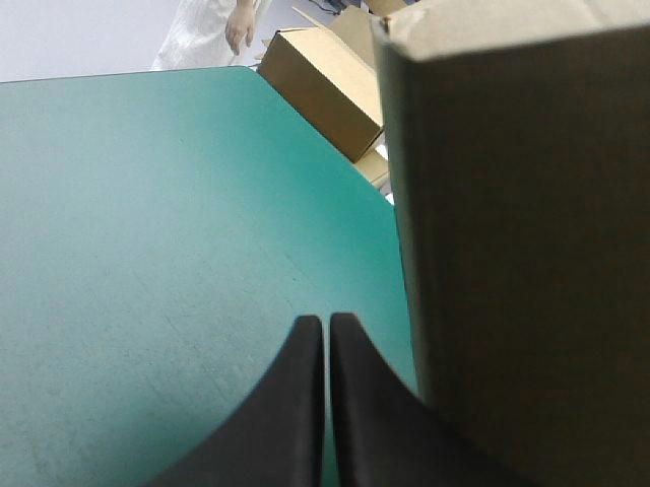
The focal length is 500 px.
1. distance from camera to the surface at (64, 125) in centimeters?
Roughly 58.4 centimeters
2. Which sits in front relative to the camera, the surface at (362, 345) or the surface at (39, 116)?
The surface at (362, 345)
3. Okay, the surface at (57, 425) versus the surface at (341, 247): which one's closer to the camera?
The surface at (57, 425)
